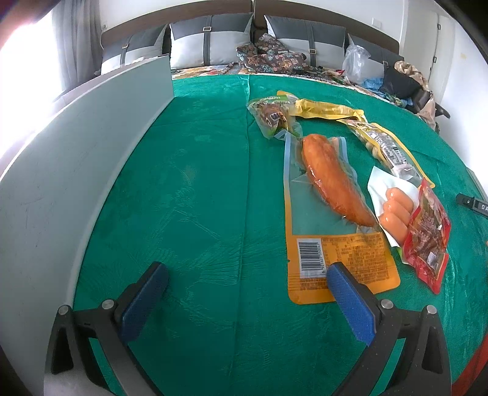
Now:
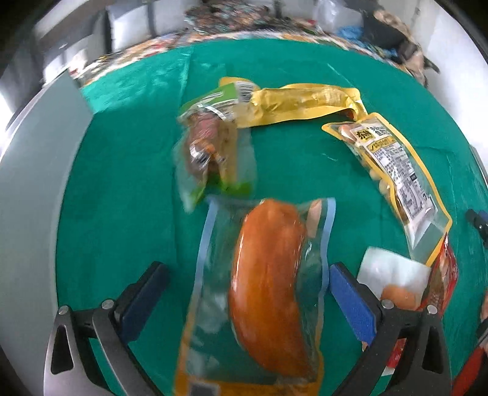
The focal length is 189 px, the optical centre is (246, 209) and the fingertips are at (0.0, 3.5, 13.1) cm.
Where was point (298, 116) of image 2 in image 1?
[322, 116]
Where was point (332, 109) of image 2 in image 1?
[344, 116]
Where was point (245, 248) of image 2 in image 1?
[309, 148]
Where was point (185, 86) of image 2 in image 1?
[249, 95]
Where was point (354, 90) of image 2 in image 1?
[360, 111]
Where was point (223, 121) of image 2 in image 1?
[283, 108]
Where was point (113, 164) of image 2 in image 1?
[199, 120]
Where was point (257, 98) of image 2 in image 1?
[299, 103]
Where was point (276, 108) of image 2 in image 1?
[310, 110]
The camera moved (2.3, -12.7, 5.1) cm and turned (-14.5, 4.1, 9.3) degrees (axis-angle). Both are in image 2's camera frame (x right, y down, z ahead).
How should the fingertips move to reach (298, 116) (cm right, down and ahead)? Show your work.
In image 1: (322, 116)
Lens distortion: too large to triangulate
Depth by eye ≈ 15.6 cm
Right of the camera ≈ 4.8 cm
Down from the camera ≈ -8.7 cm
Offset = (right, down, depth) - fingertips = (4.8, -8.7, 15.6) - (0.0, 3.5, 13.1) = (4.8, -12.2, 2.5) cm
Would the fingertips close on that exact spot? no
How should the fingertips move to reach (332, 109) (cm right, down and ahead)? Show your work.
In image 1: (344, 116)
Lens distortion: too large to triangulate
Depth by eye ≈ 15.3 cm
Right of the camera ≈ 8.6 cm
Down from the camera ≈ -9.9 cm
Offset = (right, down, depth) - fingertips = (8.6, -9.9, 15.3) - (0.0, 3.5, 13.1) = (8.6, -13.4, 2.2) cm
Would the fingertips close on that exact spot? no
